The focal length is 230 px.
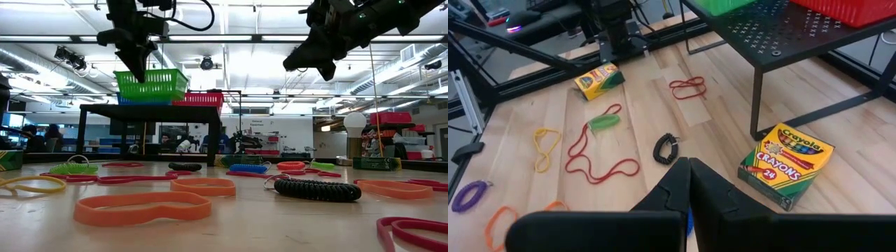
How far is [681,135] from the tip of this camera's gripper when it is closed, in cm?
26.7

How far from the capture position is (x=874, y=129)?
31.1cm

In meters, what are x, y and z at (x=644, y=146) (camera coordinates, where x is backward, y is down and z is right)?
(-0.377, 0.031, -0.042)

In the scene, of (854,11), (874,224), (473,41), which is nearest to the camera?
(874,224)

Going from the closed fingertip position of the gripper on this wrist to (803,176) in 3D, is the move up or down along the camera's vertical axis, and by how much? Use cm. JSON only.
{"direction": "down", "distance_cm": 3.8}

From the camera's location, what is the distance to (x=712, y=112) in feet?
1.317

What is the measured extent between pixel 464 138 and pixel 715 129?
0.558 meters

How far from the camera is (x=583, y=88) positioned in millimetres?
495

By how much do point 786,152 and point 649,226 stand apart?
11.51 inches

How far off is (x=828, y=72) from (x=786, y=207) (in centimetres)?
28.6

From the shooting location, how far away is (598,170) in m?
0.363

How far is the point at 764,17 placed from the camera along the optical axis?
312 millimetres

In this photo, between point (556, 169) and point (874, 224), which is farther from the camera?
point (556, 169)

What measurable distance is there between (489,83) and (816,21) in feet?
2.252

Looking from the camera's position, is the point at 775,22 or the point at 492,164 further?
the point at 492,164

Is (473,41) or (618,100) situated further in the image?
(473,41)

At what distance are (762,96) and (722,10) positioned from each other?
15.9 centimetres

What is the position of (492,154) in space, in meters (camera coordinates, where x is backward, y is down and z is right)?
(-0.447, 0.052, -0.353)

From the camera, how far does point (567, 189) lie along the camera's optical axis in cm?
35.0

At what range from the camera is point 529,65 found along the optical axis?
69.9 cm

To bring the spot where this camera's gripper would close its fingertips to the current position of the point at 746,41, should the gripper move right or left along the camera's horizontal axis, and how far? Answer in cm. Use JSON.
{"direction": "right", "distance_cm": 8.4}

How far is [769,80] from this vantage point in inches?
16.74

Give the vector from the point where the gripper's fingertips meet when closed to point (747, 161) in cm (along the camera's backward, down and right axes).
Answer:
(-17.8, 2.4, 8.8)

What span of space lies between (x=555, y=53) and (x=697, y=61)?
1.688ft

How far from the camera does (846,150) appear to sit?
299mm

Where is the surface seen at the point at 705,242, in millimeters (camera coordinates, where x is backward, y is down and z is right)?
(-75, 38, 12)

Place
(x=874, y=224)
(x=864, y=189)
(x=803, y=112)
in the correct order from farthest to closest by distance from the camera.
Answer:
1. (x=803, y=112)
2. (x=864, y=189)
3. (x=874, y=224)
